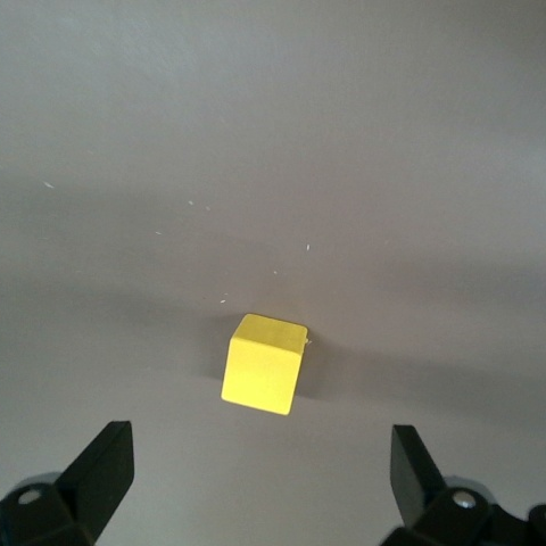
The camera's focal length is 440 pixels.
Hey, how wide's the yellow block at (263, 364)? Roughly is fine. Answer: 49mm wide.
